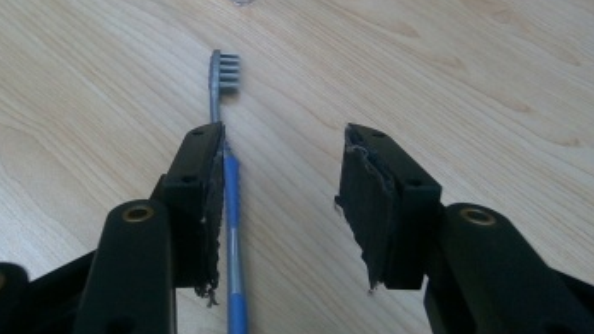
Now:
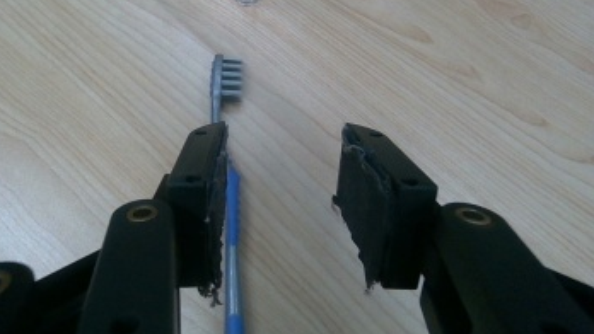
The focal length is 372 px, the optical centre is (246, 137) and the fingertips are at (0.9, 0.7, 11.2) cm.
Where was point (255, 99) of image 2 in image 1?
[251, 91]
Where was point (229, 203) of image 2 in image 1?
[229, 189]
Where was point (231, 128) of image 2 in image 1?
[229, 120]
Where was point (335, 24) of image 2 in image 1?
[326, 22]
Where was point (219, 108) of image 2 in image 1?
[218, 100]
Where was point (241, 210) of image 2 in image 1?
[241, 195]
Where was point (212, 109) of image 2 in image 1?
[211, 101]
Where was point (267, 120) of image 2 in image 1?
[263, 110]
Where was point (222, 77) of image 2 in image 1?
[220, 70]
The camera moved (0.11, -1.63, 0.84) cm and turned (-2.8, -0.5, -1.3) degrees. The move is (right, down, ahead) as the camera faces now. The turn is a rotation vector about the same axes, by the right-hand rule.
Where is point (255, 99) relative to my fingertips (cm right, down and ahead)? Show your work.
Same point in image 1: (251, 91)
Lens distortion: small
Without the rotation = (251, 91) rotated by (2.8, 0.5, 1.3) degrees = (256, 73)
Disparity in y = 73 - 99 = -26 px
Pixels from centre = 73 - 137 = -64 px
Depth = (focal length * move down - pixels from centre * move ahead) / disparity = (372 * (-1.63) - (-64) * 0.84) / (-26) = (-606.36 - (-53.76)) / (-26) = -552.6 / (-26) = 21.3 cm
Right of the camera = (x - centre x) * depth / focal length = (255 - 246) * 21.3 / 372 = 0.5 cm
Down from the camera = (y - centre y) * depth / focal length = (99 - 137) * 21.3 / 372 = -2.2 cm
Offset = (right, down, depth) - fingertips = (0.5, -2.2, 21.3) - (0.9, 0.7, 11.2) = (-0.4, -2.9, 10.1) cm
Is that point where the fingertips would close? no
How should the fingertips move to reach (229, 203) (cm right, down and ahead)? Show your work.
Same point in image 1: (229, 189)
Lens distortion: small
Without the rotation = (229, 189) rotated by (2.8, 0.5, 1.3) degrees = (231, 170)
Disparity in y = 170 - 203 = -33 px
Pixels from centre = 170 - 137 = 33 px
Depth = (focal length * move down - pixels from centre * move ahead) / disparity = (372 * (-1.63) - 33 * 0.84) / (-33) = (-606.36 - 27.72) / (-33) = -634.08 / (-33) = 19.2 cm
Right of the camera = (x - centre x) * depth / focal length = (229 - 246) * 19.2 / 372 = -0.9 cm
Down from the camera = (y - centre y) * depth / focal length = (203 - 137) * 19.2 / 372 = 3.4 cm
Offset = (right, down, depth) - fingertips = (-0.9, 3.4, 19.2) - (0.9, 0.7, 11.2) = (-1.8, 2.7, 8.0) cm
Is that point where the fingertips would close? no
